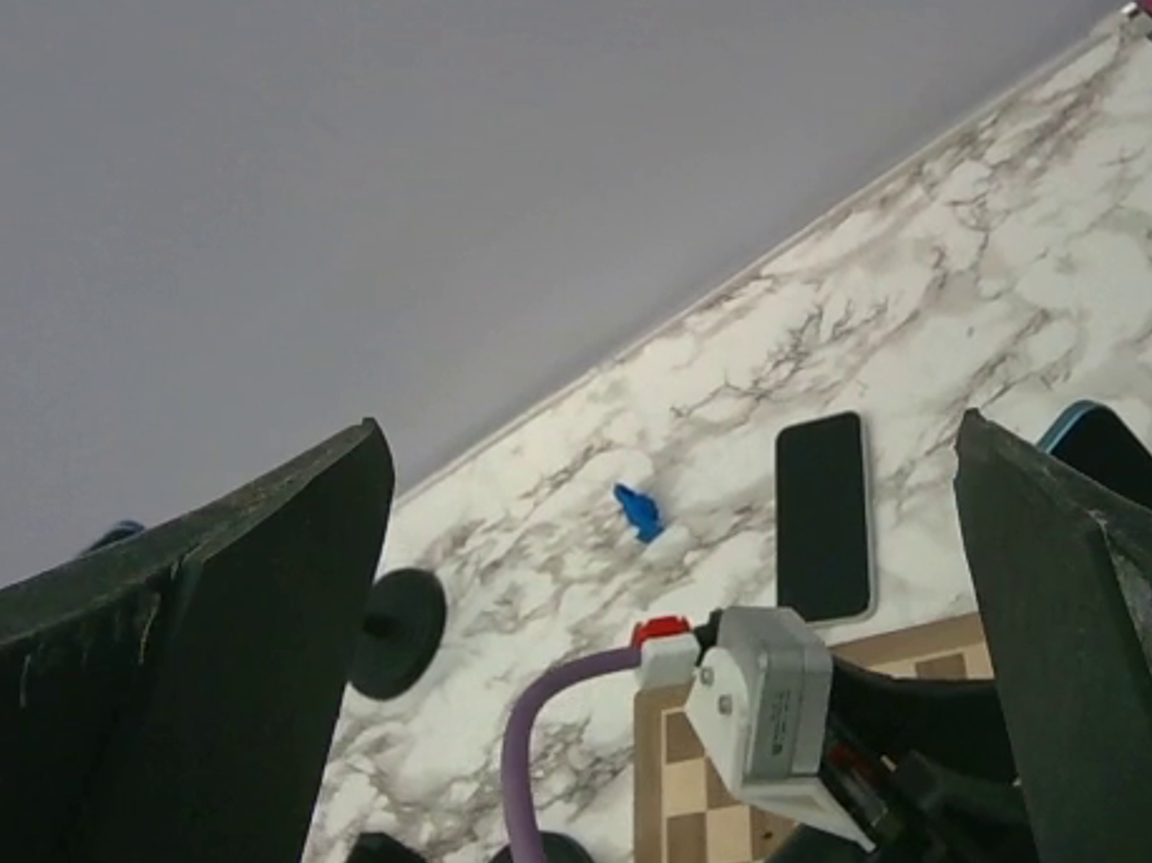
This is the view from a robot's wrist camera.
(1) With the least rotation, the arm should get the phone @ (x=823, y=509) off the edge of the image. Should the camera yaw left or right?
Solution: Left.
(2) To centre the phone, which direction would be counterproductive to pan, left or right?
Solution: Left.
